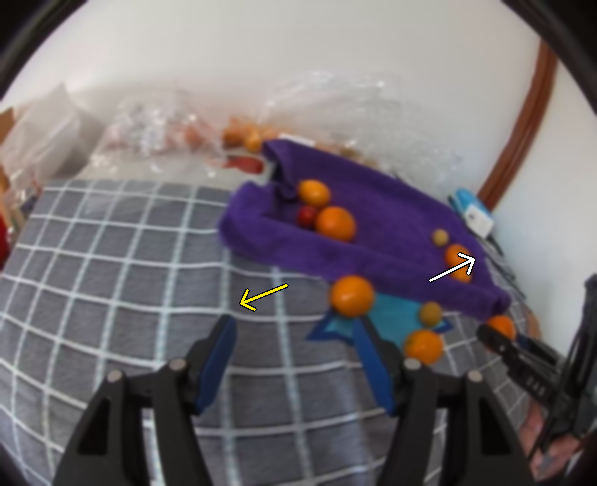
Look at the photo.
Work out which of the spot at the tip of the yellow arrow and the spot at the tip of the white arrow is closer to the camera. the spot at the tip of the yellow arrow
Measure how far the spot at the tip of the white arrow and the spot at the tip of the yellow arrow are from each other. 33.6cm
